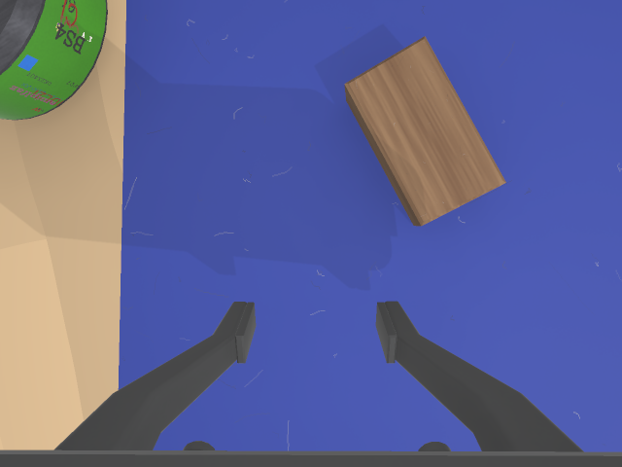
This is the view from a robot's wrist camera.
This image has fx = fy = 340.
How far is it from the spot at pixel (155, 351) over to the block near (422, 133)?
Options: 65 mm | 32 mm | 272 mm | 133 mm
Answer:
133 mm
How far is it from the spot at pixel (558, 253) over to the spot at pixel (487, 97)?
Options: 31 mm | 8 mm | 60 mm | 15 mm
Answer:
60 mm
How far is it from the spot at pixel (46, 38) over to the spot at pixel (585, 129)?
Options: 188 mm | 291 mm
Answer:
188 mm
